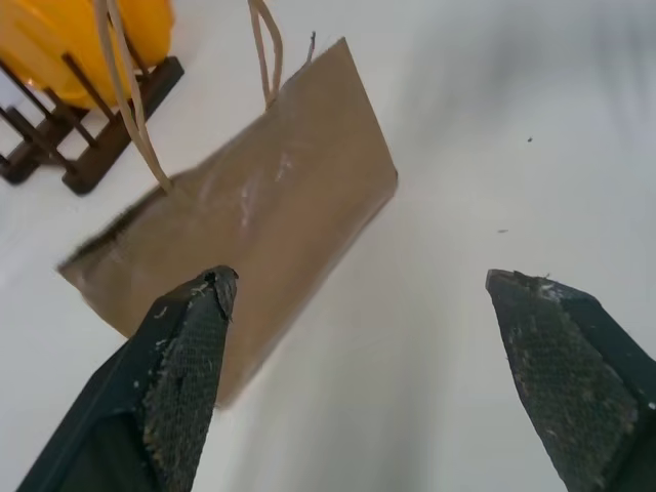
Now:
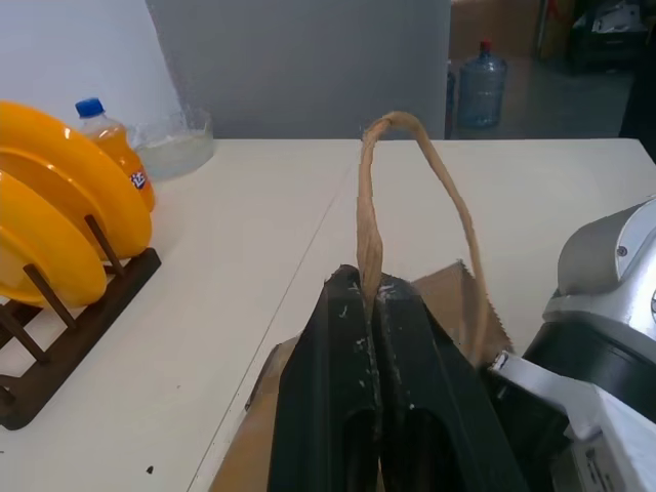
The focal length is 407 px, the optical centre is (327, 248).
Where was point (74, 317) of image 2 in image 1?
[113, 112]
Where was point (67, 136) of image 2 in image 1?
out of view
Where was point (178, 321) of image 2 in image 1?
[201, 117]
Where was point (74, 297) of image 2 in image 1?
[109, 94]
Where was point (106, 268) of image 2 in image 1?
[135, 74]
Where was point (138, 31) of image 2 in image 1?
out of view
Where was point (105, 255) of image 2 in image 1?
[132, 59]
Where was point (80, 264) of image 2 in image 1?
[109, 56]
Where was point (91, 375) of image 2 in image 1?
[133, 159]
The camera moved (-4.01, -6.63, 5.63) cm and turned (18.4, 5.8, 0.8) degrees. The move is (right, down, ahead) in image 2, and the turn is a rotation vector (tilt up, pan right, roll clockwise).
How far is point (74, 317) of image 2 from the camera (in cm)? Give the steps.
In image 1: (113, 112)
Lens distortion: small
Without the rotation = (113, 112) rotated by (-18.4, -5.8, -0.8) degrees = (69, 247)
Shift in y = 247 - 317 = -70 px
Pixels from centre = 247 - 248 = -1 px
Depth = (focal length * move down - pixels from centre * move ahead) / shift = (407 * (-6.63) - (-1) * 5.63) / (-70) = (-2698.41 - (-5.63)) / (-70) = -2692.78 / (-70) = 38.5 cm
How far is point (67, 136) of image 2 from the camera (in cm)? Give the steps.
In image 1: out of view, so can't triangulate
Depth: about 33.3 cm
